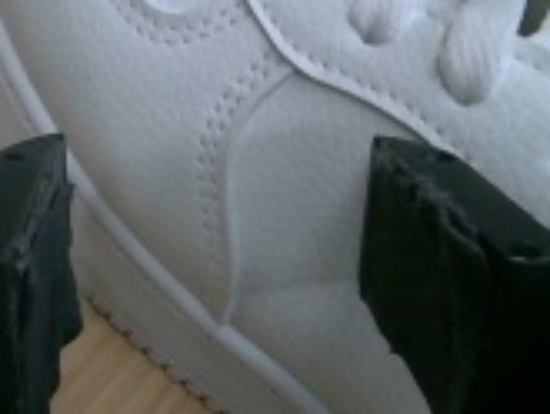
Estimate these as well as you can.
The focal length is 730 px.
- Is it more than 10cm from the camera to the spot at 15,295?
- no
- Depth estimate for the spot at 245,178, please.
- 11.8cm
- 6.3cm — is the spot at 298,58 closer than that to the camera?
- no
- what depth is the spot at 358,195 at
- 10.2cm
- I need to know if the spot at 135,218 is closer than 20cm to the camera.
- yes
